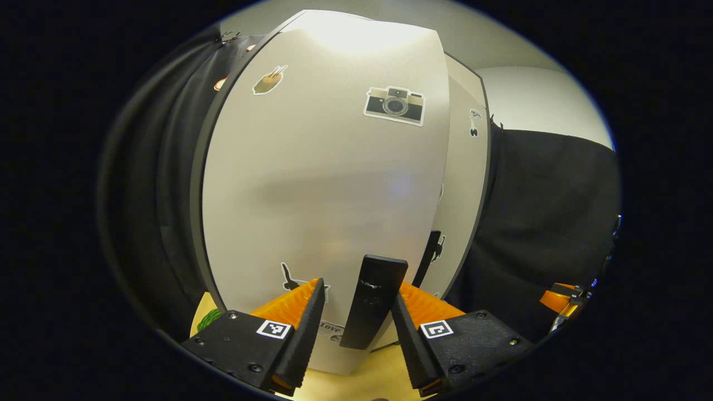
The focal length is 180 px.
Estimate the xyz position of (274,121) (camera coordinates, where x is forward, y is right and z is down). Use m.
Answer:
(0.128, -0.071, -0.081)

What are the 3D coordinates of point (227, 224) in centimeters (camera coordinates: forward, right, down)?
(14.5, -13.0, 2.4)

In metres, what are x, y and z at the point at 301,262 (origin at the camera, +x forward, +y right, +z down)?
(0.146, -0.049, 0.060)

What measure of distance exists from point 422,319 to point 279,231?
13.3cm

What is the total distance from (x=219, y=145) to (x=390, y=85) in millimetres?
176

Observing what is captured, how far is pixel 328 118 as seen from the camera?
0.414 ft

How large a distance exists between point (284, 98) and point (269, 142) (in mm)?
49

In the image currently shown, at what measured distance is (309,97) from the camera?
123mm

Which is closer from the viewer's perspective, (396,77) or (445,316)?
(445,316)

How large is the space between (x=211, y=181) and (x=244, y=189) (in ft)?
0.163

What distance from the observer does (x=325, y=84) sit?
121mm

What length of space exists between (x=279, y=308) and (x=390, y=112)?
7.06 inches

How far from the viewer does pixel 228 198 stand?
141 millimetres

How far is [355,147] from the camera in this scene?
0.129m

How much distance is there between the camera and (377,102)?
0.403 ft

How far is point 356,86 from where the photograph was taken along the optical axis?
4.73 inches

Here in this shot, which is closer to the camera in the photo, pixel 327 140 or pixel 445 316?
pixel 445 316

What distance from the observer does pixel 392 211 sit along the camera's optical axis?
13.7 cm

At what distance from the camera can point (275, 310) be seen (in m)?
0.084

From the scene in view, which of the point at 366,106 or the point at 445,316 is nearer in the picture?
the point at 445,316

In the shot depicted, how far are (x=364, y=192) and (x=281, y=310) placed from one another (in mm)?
111
